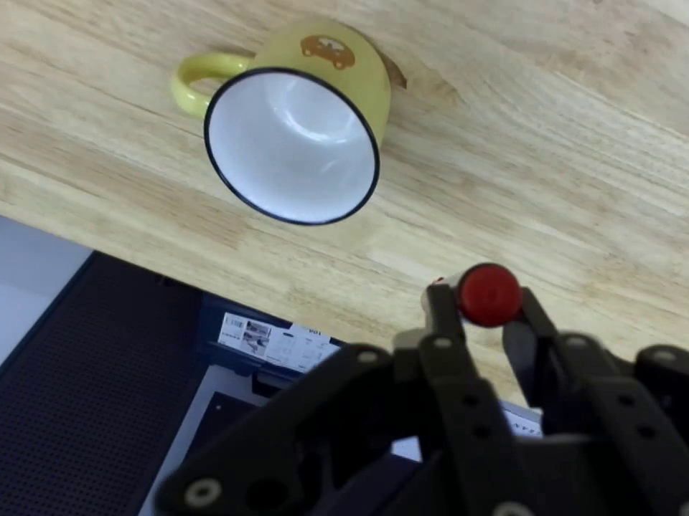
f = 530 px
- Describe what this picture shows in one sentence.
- A black gripper holds an object with a round red end over a light wooden surface, where a yellow mug with a white inside and a dark rim is also seen.
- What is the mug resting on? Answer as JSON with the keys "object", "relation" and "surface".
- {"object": "mug", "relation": "on", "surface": "wooden table"}
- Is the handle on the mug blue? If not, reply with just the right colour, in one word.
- Yellow
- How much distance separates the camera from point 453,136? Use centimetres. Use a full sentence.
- By my estimate, point 453,136 is 35.8 centimeters from the camera.
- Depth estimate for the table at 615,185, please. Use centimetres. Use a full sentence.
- Relative to the camera, the table at 615,185 sits at a depth of 35.3 centimeters.
